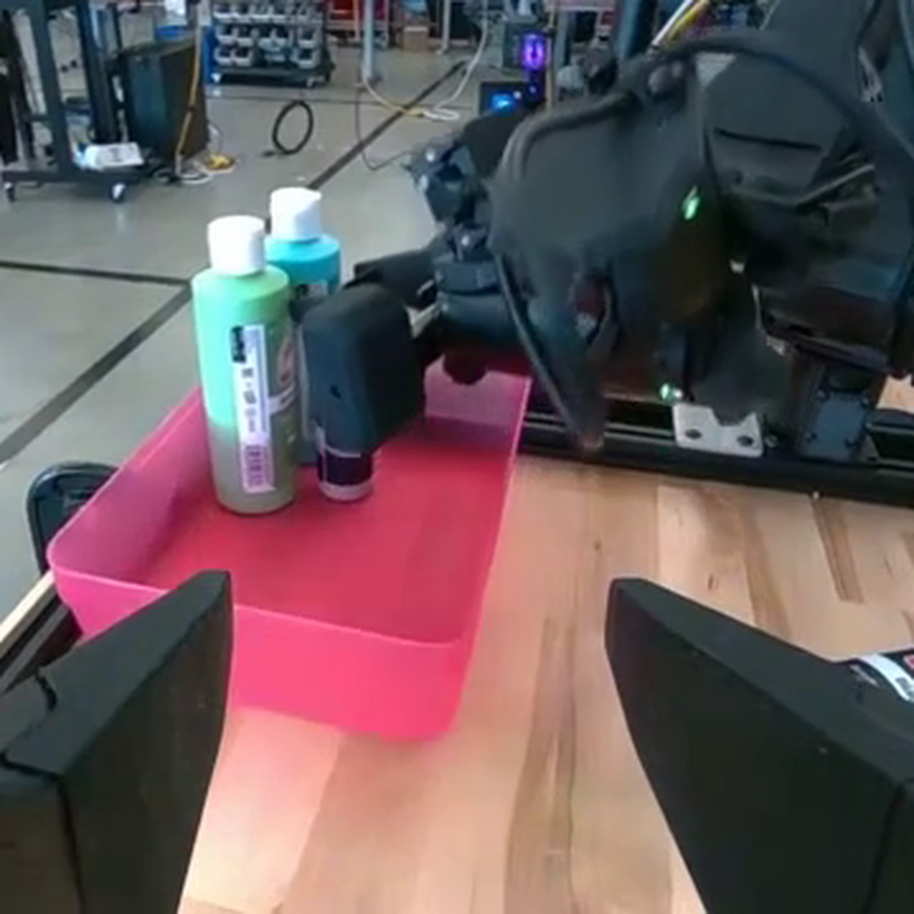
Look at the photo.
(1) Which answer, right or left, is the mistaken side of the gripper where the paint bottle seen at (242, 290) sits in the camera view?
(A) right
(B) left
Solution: (A)
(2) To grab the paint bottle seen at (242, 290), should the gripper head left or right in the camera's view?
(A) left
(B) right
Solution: (A)
